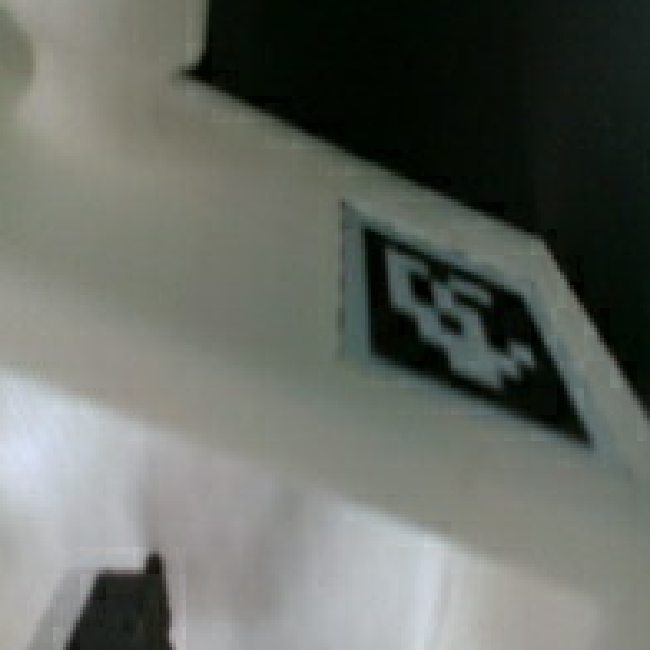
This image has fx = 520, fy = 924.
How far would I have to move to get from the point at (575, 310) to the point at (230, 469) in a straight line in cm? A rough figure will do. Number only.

5

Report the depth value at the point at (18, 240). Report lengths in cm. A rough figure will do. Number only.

4

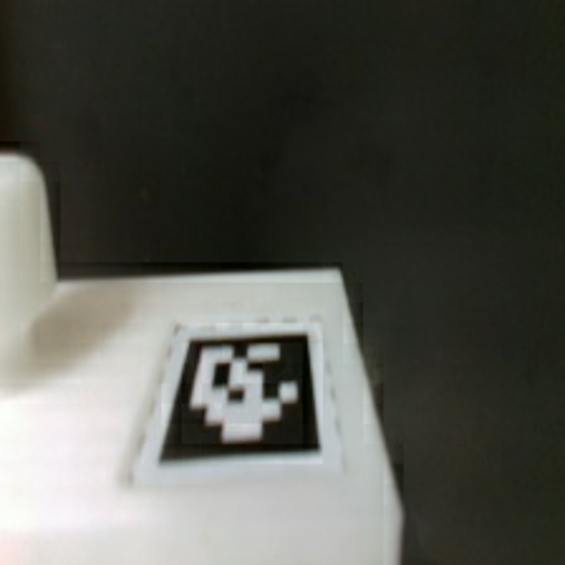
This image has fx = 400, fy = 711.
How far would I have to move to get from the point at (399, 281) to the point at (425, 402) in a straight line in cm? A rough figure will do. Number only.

3

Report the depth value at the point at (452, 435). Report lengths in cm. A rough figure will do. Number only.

15

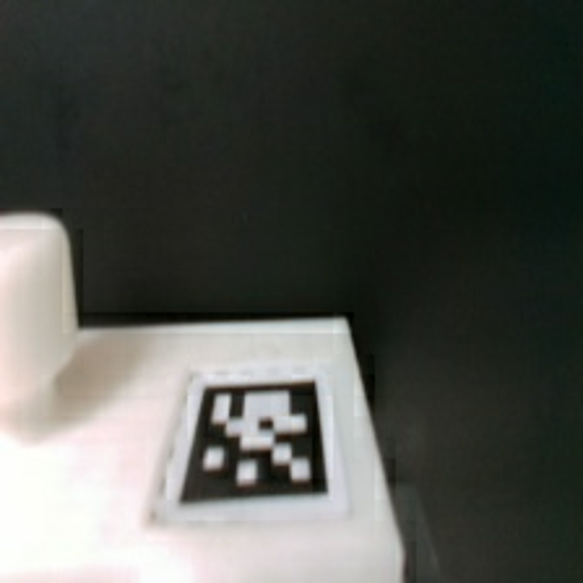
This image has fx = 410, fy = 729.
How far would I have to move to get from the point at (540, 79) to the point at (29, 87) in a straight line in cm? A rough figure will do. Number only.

11

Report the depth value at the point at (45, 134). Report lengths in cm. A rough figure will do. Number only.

9

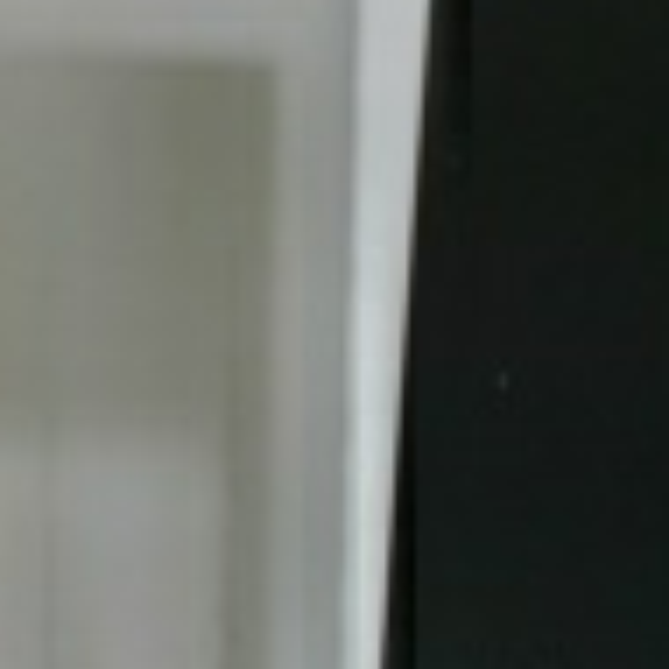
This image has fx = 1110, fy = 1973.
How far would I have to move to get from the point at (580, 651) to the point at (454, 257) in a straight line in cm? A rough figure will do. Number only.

4

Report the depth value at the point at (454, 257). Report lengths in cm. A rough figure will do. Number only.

18

